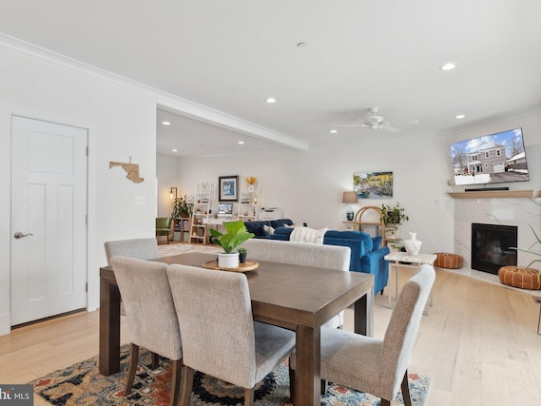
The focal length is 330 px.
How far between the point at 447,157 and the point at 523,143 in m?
1.45

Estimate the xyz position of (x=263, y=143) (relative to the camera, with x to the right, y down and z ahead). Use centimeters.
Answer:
(-15, -137, 764)

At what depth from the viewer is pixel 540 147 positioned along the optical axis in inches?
192

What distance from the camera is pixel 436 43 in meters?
2.81

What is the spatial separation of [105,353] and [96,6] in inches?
93.5

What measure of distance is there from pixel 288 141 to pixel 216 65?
384 centimetres

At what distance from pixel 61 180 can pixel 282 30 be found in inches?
97.5

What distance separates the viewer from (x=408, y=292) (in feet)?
4.34

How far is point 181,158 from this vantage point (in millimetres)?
10005

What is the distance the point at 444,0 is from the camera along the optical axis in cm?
223

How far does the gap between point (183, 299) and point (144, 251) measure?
1252 millimetres

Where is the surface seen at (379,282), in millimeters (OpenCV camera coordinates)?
(1332, 973, 4045)

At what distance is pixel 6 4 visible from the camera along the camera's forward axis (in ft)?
7.71

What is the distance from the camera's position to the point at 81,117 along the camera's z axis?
132 inches

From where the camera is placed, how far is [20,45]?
2901 mm

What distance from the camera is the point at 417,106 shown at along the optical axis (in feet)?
15.2

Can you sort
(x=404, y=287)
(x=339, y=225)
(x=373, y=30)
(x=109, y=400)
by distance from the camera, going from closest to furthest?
(x=404, y=287) < (x=109, y=400) < (x=373, y=30) < (x=339, y=225)

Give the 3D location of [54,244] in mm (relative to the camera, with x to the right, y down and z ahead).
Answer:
(-2066, 401, 3197)

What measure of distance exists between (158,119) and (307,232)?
3360 mm

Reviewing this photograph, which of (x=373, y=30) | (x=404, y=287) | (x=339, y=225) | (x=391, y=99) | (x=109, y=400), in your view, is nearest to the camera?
(x=404, y=287)

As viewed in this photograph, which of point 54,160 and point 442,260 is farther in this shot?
point 442,260

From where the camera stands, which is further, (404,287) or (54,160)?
(54,160)

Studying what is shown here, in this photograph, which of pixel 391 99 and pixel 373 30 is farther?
pixel 391 99
